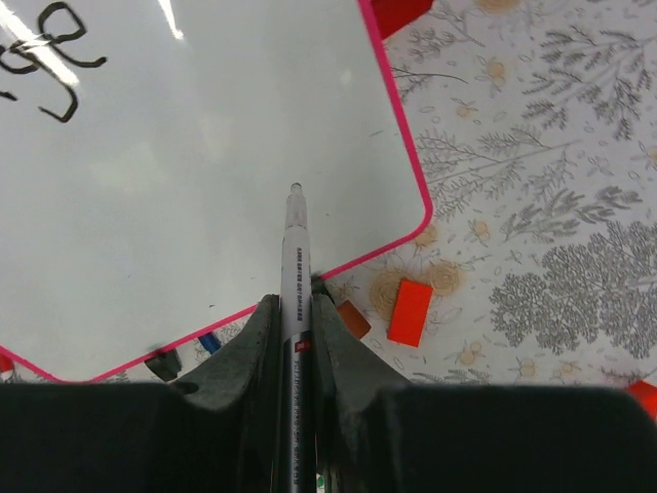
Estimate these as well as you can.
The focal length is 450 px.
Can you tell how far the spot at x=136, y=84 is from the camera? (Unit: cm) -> 23.1
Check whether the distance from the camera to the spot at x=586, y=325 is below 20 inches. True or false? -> True.
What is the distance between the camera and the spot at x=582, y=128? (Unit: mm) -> 368
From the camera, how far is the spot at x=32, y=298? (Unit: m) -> 0.303
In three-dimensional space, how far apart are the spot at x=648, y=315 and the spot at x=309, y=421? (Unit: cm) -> 36.1
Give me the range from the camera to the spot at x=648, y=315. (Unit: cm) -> 36.1
